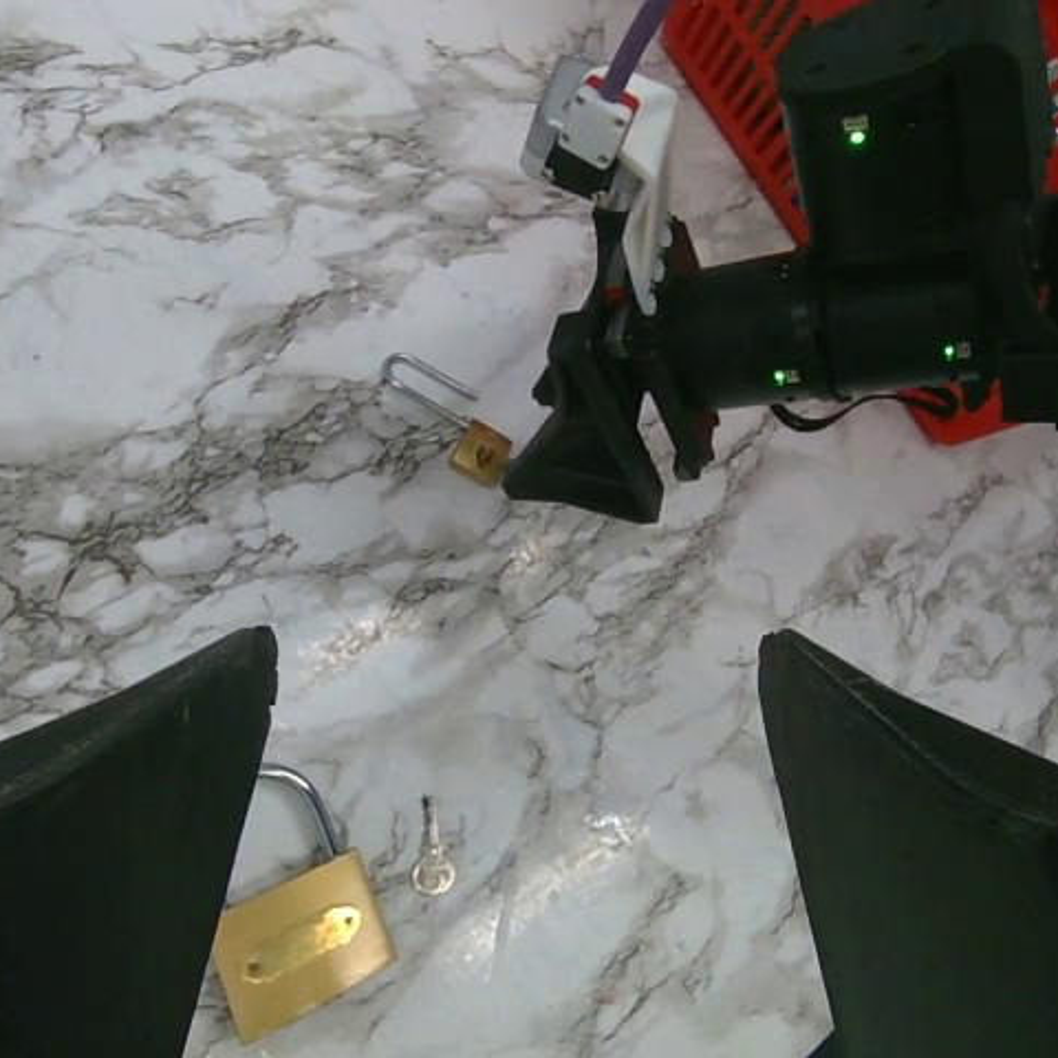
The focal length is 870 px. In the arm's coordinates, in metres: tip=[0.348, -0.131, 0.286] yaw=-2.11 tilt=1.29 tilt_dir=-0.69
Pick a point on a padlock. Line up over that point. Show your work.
Padlock: pixel (303, 942)
Spot straight below the gripper: (269, 789)
Gap right in the image ≈ 0.018 m
Gap up in the image ≈ -0.061 m
Image right, in the arm's axes = (cos(yaw), sin(yaw)) = (cos(-2.11), sin(-2.11)) = (-0.513, -0.858)
Image up, in the arm's axes = (-sin(yaw), cos(yaw)) = (0.858, -0.513)
Move = gap right * image right + gap up * image up = 0.018 * (-0.513, -0.858) + (-0.061) * (0.858, -0.513) = (-0.062, 0.016) m
Goal = tip + move = (0.348, -0.131) + (-0.062, 0.016) = (0.286, -0.115) m
Length of the move = sqrt((-0.062)^2 + 0.016^2) = 0.064 m
Lined up before the move (within 0.02 m)? 0.064 >= 0.02, so no
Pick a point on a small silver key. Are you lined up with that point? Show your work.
Small silver key: pixel (435, 871)
Spot straight below the gripper: (269, 789)
Gap right in the image ≈ 0.078 m
Gap up in the image ≈ -0.033 m
Image right, in the arm's axes = (cos(yaw), sin(yaw)) = (cos(-2.11), sin(-2.11)) = (-0.513, -0.858)
Image up, in the arm's axes = (-sin(yaw), cos(yaw)) = (0.858, -0.513)
Move = gap right * image right + gap up * image up = 0.078 * (-0.513, -0.858) + (-0.033) * (0.858, -0.513) = (-0.068, -0.050) m
Goal = tip + move = (0.348, -0.131) + (-0.068, -0.050) = (0.280, -0.181) m
Length of the move = sqrt((-0.068)^2 + (-0.050)^2) = 0.084 m
Lined up (within 0.02 m)? 0.084 >= 0.02, so no
